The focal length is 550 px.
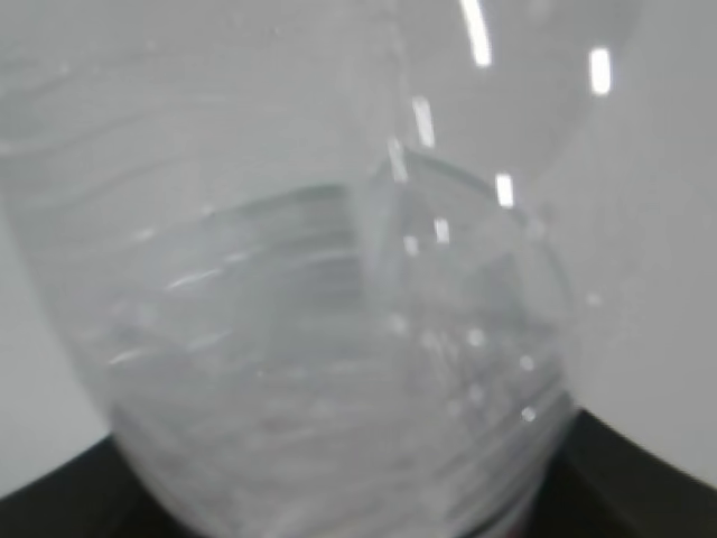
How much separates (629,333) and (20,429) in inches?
12.47

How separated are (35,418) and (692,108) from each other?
0.365 m

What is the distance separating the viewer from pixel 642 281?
23.2 centimetres

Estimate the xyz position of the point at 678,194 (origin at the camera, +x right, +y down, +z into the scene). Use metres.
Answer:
(0.135, -0.023, 0.235)

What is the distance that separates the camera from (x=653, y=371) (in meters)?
0.227

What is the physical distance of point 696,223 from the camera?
23.0 centimetres

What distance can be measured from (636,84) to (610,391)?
136 mm

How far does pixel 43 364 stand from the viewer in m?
0.311

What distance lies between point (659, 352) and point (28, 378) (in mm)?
322

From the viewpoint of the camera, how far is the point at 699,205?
0.231 m

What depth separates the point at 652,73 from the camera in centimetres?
24.7

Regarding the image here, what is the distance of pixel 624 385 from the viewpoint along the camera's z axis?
229 millimetres

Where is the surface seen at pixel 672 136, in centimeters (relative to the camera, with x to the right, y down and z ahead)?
(13.5, -4.9, 24.0)

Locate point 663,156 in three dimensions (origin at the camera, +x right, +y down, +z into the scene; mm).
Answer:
(131, -40, 240)

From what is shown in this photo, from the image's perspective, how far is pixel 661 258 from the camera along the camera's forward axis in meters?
0.232

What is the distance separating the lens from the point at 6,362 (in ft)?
1.030
